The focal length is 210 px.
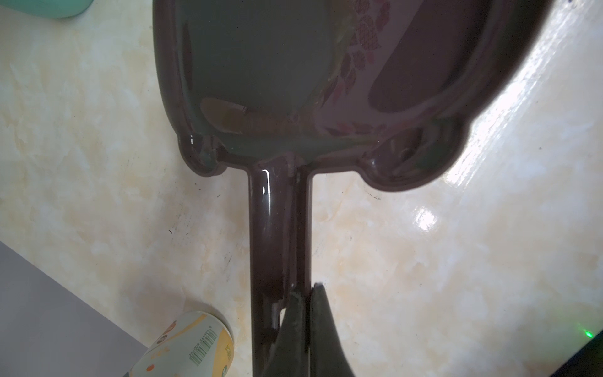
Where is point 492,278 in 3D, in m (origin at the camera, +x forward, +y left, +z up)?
(0.146, -0.131, -0.064)

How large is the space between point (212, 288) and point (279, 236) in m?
0.15

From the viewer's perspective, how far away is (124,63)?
0.18 meters

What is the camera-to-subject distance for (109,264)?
222mm

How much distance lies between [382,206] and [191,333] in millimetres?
184

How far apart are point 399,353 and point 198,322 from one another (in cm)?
17.4

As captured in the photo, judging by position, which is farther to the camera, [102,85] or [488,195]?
[102,85]

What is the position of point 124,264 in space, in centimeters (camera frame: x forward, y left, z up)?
(21.7, 18.6, -8.2)

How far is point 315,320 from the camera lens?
70mm

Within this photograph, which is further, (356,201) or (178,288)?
(178,288)

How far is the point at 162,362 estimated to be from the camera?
0.502 feet

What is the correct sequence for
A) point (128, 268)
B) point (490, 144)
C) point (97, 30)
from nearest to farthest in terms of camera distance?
point (490, 144) < point (97, 30) < point (128, 268)

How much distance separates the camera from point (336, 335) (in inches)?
2.56

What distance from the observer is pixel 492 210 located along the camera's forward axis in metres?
0.14

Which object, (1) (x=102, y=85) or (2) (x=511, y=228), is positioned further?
(1) (x=102, y=85)

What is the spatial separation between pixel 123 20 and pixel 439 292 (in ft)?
1.03

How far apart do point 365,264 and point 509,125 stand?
126 mm

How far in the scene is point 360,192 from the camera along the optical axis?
0.15 metres

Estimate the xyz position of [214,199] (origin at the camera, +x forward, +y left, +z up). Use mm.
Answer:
(181, 77, -15)

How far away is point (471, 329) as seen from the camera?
0.510ft

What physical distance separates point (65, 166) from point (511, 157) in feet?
1.24

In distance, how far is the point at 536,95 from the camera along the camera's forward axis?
12.3 cm

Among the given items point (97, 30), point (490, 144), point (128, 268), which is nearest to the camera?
point (490, 144)
